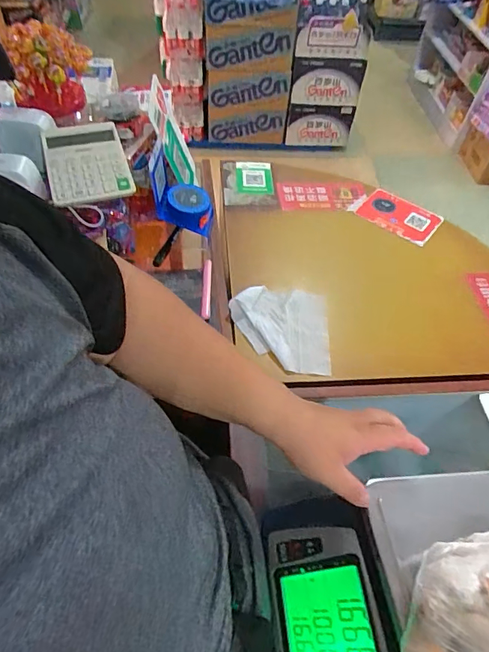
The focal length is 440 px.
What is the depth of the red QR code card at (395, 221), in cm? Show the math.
Edge pixels: (360, 198), (433, 235)
True span ~ 17.5 cm
Span in the image = sqrt((433 - 360)**2 + (235 - 198)**2) = 82 px
Depth = focal length * true span / span in the image = 440 * 17.5 / 82 = 93.9 cm
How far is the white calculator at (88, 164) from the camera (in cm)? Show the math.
Edge pixels: (46, 171), (126, 155)
True span ~ 13.0 cm
Span in the image = sqrt((126 - 46)**2 + (171 - 155)**2) = 82 px
Depth = focal length * true span / span in the image = 440 * 13.0 / 82 = 69.8 cm
